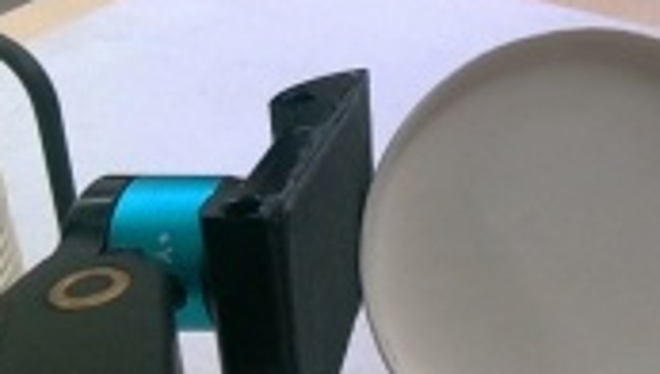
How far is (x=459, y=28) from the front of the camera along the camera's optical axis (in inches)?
22.49

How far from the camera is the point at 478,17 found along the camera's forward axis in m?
0.588

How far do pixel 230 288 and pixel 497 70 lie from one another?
0.034 m

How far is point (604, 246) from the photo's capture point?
84mm

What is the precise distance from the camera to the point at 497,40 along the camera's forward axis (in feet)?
1.828

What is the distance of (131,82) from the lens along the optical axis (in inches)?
19.78

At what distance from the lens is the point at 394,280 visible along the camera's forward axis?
90 mm

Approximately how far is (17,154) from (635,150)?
0.402 meters

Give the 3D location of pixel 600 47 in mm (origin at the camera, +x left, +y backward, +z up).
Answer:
(-29, -84, 15)

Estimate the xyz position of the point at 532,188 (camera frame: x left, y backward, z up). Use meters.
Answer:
(-0.021, -0.085, 0.000)

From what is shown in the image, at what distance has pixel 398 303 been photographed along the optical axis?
9.0cm

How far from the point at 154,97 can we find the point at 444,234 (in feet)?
1.375

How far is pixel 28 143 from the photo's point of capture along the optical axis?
1.483 ft

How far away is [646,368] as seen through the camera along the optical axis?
8.3cm

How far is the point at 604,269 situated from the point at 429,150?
2.2cm

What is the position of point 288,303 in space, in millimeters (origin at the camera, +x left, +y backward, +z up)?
(3, -77, -10)
